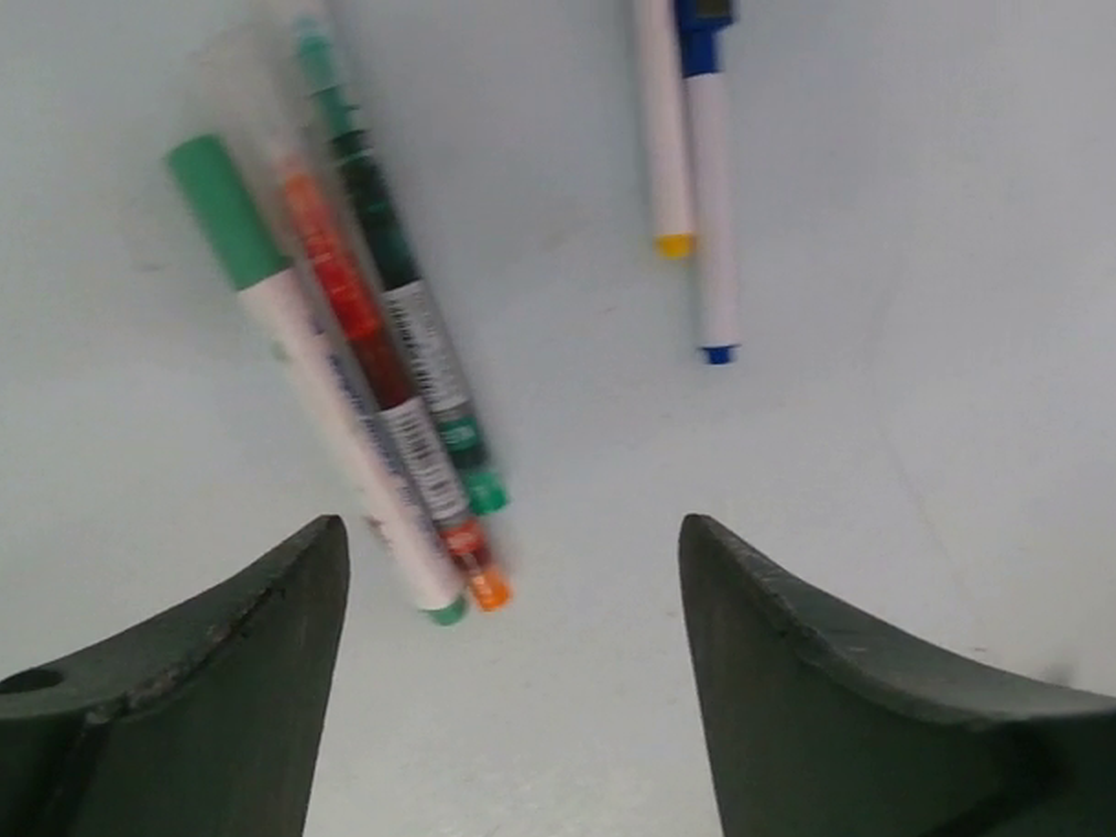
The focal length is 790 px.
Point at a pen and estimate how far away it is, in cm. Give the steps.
Pixel: (264, 279)
Opposite edges: (186, 144), (457, 620)
Apparent size = sqrt((457 - 186)^2 + (620 - 144)^2) = 548 px
True size ≈ 12.4 cm
Distance = focal length * true size / apparent size = 790 * 12.4 / 548 = 17.9 cm
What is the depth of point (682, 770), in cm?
23.8
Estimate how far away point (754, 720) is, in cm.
10.2
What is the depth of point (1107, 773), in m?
0.046
